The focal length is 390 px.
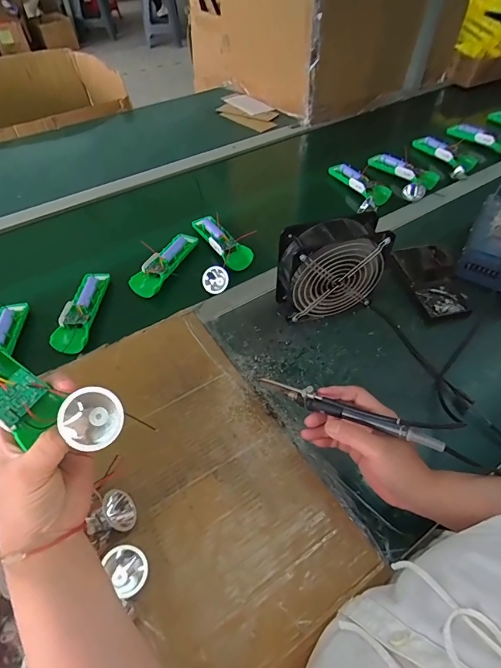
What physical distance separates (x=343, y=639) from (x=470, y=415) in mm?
308

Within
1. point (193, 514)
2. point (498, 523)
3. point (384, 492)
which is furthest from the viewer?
point (193, 514)

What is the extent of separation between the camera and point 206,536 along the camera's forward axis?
16.06 inches

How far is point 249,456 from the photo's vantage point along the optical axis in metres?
0.47

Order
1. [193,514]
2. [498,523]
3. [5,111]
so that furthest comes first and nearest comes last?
[5,111]
[193,514]
[498,523]

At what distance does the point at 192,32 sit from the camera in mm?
1273

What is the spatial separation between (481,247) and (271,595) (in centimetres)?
53.8

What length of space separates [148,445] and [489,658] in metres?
0.36

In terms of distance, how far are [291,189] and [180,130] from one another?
0.31 metres

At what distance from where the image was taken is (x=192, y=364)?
547mm

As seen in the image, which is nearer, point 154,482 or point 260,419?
point 154,482

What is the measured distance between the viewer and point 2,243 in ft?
2.50

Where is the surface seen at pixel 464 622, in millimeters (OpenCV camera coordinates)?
(131, 177, 238)

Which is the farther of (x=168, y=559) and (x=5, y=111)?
(x=5, y=111)

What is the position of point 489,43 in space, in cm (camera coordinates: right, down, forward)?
(35.9, -43.7, 58.3)

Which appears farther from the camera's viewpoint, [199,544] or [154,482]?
[154,482]

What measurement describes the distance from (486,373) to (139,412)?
0.47m

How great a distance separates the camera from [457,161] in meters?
0.70

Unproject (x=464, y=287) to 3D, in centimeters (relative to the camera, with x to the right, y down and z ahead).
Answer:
(33.1, -7.2, 60.1)

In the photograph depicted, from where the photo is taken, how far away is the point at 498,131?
2.215 ft

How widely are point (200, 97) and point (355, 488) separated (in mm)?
967

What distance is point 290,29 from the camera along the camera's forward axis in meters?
0.73

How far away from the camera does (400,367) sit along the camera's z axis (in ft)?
1.78
